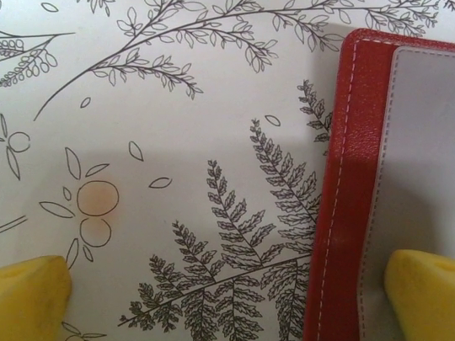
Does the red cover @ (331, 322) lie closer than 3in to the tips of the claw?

Yep.

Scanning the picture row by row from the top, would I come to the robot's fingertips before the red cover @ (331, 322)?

Yep.

